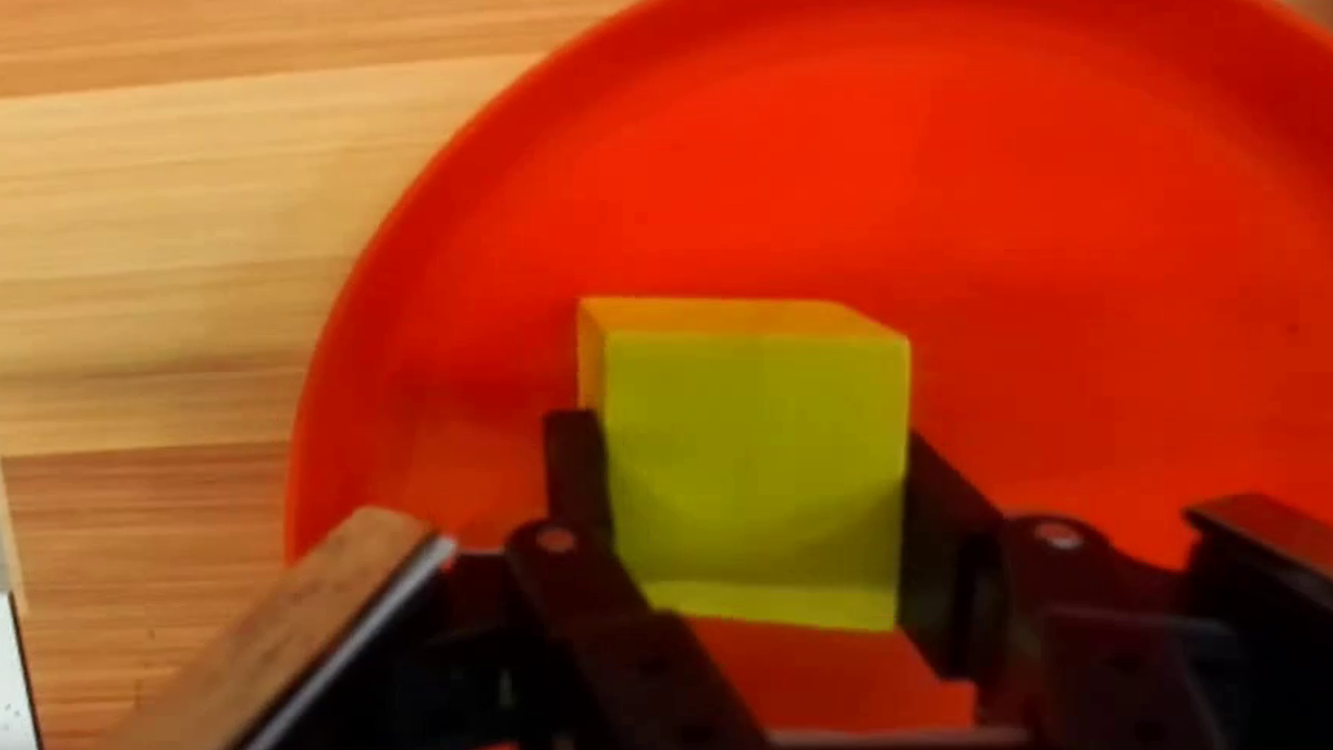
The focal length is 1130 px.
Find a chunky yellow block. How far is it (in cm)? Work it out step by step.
Position in the image: (743, 392)
Endpoints: (609, 461), (905, 466)
Span in the image = √((905 - 609)² + (466 - 461)²) = 296 px
True span ≈ 3.9 cm
Distance from the camera = focal length · true span / span in the image = 1130 · 3.9 / 296 = 14.9 cm
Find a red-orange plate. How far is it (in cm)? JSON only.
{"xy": [1010, 139], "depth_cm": 17.2}
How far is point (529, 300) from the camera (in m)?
0.186
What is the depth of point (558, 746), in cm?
10.7
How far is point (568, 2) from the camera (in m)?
0.175
